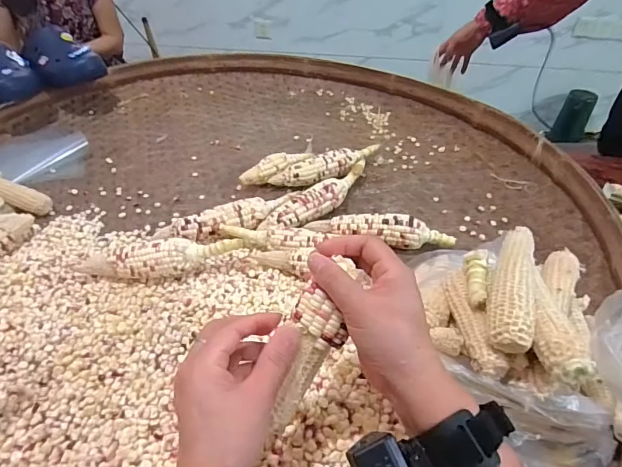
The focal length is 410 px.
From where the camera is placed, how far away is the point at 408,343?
276 millimetres

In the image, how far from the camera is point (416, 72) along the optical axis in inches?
90.68

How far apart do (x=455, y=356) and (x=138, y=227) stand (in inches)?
20.70

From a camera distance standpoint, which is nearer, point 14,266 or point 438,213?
point 14,266

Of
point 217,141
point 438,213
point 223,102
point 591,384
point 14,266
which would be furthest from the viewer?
point 223,102

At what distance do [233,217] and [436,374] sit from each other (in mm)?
426

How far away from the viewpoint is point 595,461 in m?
0.365

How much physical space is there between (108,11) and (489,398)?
158.2cm

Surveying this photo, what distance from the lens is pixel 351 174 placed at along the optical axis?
0.744 metres

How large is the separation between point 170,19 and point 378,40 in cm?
120.8

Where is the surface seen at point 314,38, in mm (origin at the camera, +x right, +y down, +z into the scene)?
(22, -1104, 2306)

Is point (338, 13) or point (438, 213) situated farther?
point (338, 13)

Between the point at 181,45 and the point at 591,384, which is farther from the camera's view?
the point at 181,45

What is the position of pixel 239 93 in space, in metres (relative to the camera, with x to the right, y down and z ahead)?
(-0.194, -0.382, 1.115)

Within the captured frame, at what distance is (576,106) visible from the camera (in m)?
2.110

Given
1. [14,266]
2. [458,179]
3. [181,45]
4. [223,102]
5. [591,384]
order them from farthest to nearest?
[181,45]
[223,102]
[458,179]
[14,266]
[591,384]

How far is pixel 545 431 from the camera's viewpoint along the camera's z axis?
37.8 centimetres

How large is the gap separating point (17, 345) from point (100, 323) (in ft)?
0.322

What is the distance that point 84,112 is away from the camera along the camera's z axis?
3.293ft

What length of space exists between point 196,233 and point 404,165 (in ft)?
1.447

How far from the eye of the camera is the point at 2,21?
4.486ft

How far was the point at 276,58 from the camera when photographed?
44.06 inches

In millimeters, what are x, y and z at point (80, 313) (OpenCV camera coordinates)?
(-300, 104, 530)
